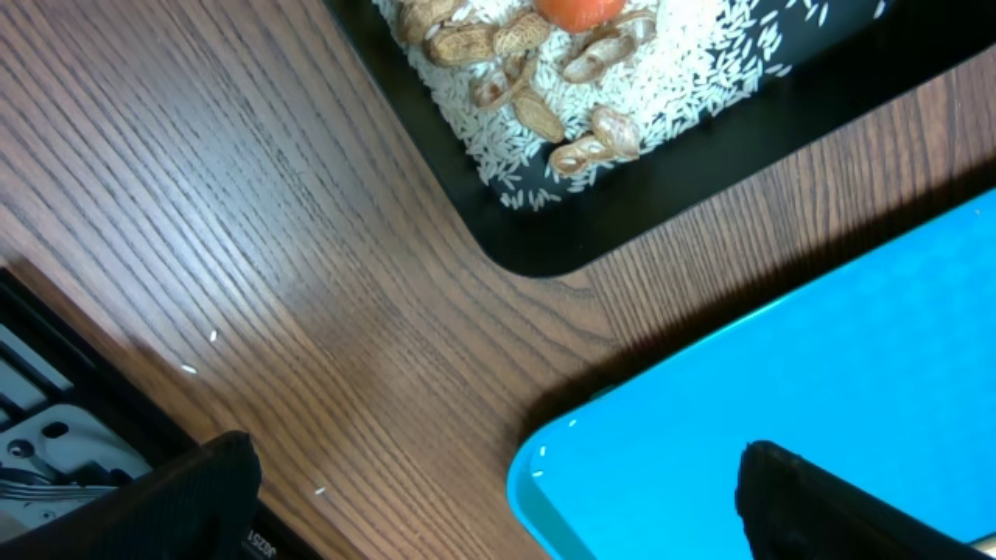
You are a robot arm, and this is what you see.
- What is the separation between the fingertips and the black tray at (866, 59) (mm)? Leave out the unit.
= 185
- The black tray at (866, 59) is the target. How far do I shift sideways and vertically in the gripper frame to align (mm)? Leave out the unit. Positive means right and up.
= [127, 65]
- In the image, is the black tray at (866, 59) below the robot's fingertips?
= no
